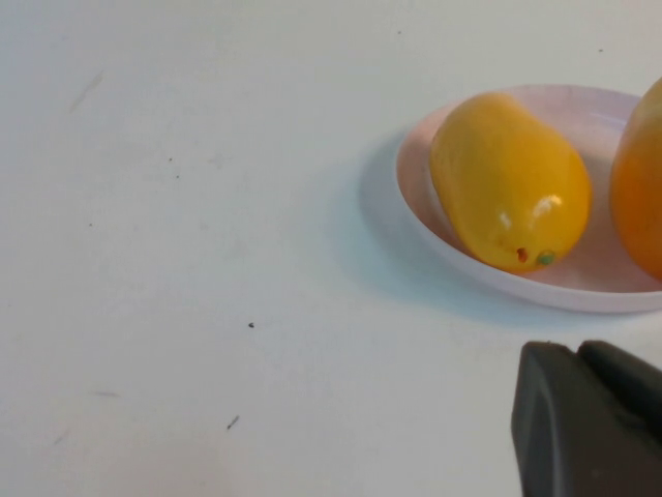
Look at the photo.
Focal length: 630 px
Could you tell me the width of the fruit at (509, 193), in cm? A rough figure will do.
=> 6cm
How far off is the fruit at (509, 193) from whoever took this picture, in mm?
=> 275mm
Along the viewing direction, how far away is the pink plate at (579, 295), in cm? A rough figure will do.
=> 27cm
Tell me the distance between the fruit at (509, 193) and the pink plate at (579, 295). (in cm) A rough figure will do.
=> 5cm
